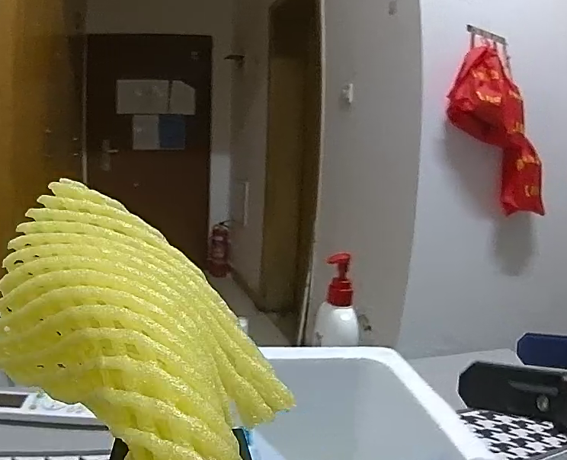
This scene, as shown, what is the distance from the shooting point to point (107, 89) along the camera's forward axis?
3578 mm

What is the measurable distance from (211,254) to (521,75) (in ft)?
9.638

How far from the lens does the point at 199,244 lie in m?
4.036

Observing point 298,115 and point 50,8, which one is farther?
point 298,115

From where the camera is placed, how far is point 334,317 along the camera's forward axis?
0.473m

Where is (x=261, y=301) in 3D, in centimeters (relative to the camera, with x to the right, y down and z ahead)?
(-15.1, 48.6, 315.6)

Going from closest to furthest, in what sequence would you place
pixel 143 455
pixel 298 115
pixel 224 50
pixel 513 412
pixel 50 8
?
1. pixel 143 455
2. pixel 513 412
3. pixel 50 8
4. pixel 298 115
5. pixel 224 50

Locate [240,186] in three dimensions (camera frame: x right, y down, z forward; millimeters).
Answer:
(-326, -335, 3643)

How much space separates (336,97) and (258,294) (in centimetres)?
157.2

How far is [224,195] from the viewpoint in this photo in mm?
4042

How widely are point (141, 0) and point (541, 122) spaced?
3224 mm

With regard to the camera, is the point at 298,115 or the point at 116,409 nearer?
the point at 116,409

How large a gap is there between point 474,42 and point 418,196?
636mm

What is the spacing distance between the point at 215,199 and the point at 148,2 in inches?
72.40

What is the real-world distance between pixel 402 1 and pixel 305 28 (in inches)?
45.52

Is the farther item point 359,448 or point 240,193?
point 240,193

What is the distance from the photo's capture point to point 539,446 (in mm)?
486

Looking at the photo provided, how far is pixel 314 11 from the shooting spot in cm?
231.1

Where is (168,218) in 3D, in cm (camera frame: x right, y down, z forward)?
(-96.6, -10.3, 391.8)

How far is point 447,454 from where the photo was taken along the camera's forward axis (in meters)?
0.222

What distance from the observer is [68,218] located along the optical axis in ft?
0.403

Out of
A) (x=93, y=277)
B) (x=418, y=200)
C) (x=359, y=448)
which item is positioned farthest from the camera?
(x=418, y=200)

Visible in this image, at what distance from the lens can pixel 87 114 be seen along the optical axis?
355.8 centimetres
